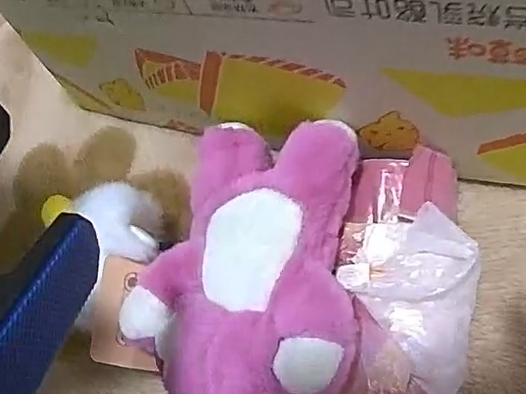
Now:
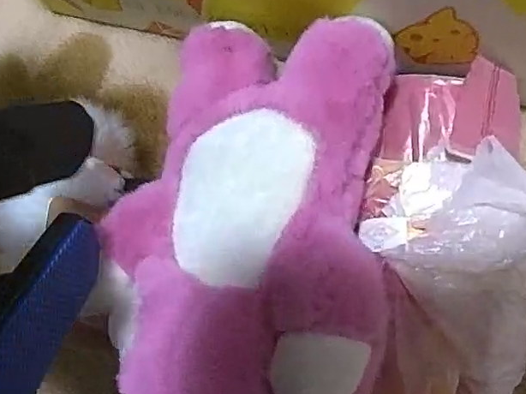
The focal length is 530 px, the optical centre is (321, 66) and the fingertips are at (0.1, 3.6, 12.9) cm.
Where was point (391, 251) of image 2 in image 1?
[358, 287]
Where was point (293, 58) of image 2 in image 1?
[284, 152]
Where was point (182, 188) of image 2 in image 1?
[207, 245]
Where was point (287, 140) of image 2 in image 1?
[281, 210]
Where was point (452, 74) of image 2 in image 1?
[402, 158]
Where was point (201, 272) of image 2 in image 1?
[223, 301]
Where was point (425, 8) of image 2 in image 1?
[377, 112]
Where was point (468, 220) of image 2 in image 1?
[413, 263]
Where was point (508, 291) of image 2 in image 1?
[445, 314]
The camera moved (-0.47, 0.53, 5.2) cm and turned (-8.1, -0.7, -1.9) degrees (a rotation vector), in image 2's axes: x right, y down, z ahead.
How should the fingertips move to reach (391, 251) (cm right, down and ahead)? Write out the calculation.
In image 1: (358, 287)
Lens distortion: too large to triangulate
Estimated depth ≈ 12.0 cm
Right of the camera ≈ 1.7 cm
Down from the camera ≈ 4.4 cm
Offset = (right, down, depth) - fingertips = (1.7, 4.4, 12.0) - (0.1, 3.6, 12.9) = (1.6, 0.8, -0.9) cm
Would closing now pinch that exact spot? yes
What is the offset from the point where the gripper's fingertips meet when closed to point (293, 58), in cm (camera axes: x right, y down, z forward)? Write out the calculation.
In image 1: (284, 152)
Lens distortion: small
With the camera's turn undone = (284, 152) rotated by (8.1, 0.7, 1.9) degrees = (289, 75)
Parallax in y = 75 - 58 = 17 px
Pixels from centre = 75 - 66 = 9 px
Depth = (focal length × move down - pixels from centre × move ahead) / parallax = (530 × 0.53 - 9 × 5.2) / 17 = (280.9 - 46.8) / 17 = 234.1 / 17 = 13.8 cm
Right of the camera = (x - centre x) × depth / focal length = (293 - 321) × 13.8 / 530 = -0.7 cm
Down from the camera = (y - centre y) × depth / focal length = (58 - 66) × 13.8 / 530 = -0.2 cm
Offset = (right, down, depth) - fingertips = (-0.7, -0.2, 13.8) - (0.1, 3.6, 12.9) = (-0.8, -3.8, 0.9) cm
Would closing now pinch that exact spot? no
